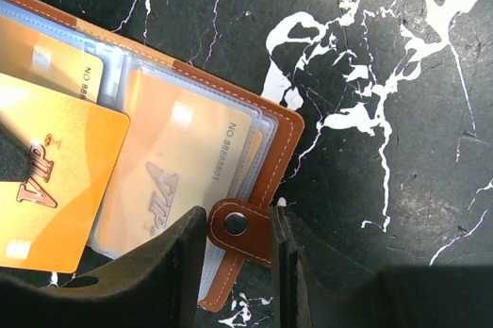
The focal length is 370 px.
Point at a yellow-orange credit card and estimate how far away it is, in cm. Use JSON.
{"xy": [185, 141], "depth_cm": 14.8}
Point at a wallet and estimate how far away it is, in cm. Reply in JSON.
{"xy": [207, 144], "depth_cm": 14.7}
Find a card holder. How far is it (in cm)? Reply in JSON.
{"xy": [274, 129], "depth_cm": 14.4}
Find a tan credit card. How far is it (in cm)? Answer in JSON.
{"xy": [32, 224], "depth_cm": 15.8}
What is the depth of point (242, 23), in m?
0.139
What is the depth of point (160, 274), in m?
0.080
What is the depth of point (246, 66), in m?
0.143
